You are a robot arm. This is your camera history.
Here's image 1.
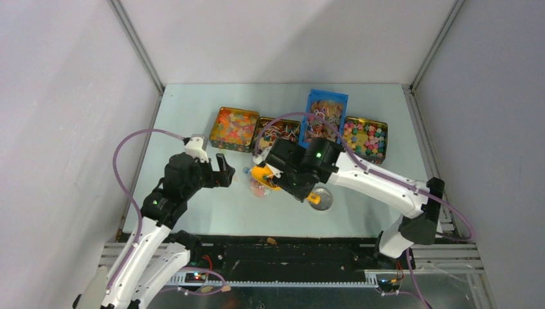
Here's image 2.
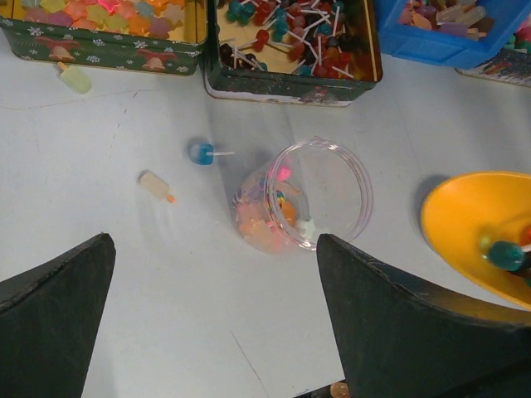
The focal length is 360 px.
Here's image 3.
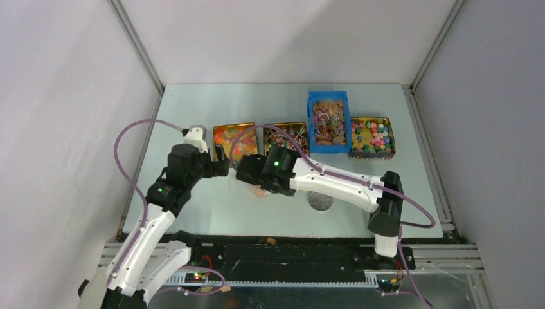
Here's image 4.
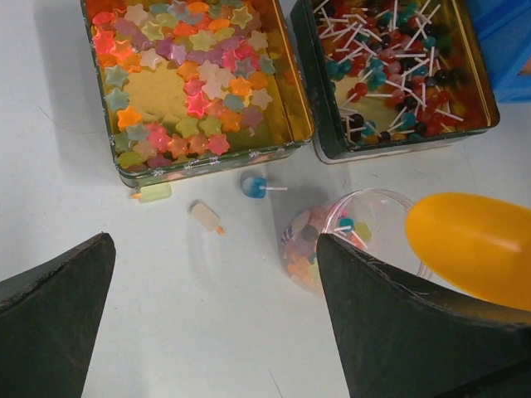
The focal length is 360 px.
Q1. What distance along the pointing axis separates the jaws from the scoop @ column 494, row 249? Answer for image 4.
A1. 2.7 cm ahead.

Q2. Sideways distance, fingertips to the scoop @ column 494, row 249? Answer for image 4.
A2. 16.4 cm right, roughly.

